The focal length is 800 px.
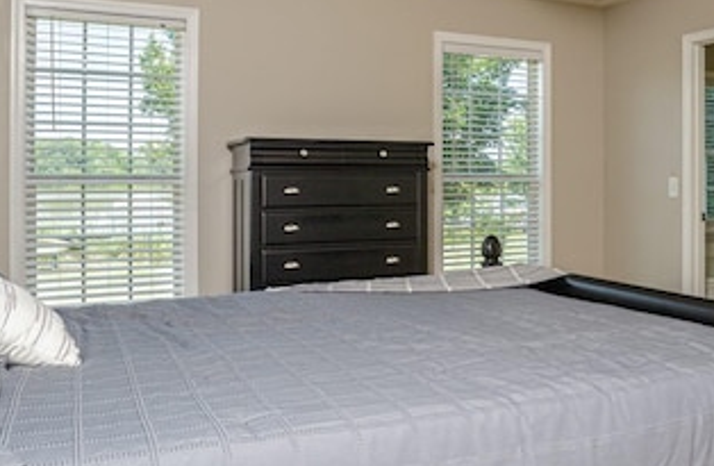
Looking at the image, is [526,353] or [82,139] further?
[82,139]

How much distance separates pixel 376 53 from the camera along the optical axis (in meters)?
5.00

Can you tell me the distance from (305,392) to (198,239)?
3.16 meters

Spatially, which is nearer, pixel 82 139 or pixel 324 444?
pixel 324 444

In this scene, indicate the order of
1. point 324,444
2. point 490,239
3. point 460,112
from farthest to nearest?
point 460,112, point 490,239, point 324,444

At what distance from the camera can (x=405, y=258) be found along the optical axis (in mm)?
4470

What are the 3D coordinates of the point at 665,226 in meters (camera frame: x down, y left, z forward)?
(-0.04, -2.04, 5.04)

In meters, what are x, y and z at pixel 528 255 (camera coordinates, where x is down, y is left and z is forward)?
(0.16, -1.22, 5.56)

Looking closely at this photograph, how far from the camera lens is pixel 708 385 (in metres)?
1.63

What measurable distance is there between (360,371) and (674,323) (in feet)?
3.21

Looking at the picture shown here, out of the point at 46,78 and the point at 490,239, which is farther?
the point at 46,78

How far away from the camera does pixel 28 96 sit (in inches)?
174

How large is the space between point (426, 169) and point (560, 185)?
1439 mm

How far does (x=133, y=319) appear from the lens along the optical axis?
8.77 ft

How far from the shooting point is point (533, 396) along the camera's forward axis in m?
1.53

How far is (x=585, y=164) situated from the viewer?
5.58 meters

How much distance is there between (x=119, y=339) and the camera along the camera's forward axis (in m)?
2.31

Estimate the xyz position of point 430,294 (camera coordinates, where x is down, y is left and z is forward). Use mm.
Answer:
(230, -284, 3000)

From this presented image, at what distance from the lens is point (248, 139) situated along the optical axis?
4239 millimetres

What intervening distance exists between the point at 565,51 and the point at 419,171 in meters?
1.75

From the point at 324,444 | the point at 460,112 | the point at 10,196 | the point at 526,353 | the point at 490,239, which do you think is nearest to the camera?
the point at 324,444

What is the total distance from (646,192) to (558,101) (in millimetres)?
904

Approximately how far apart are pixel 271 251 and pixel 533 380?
2.70m
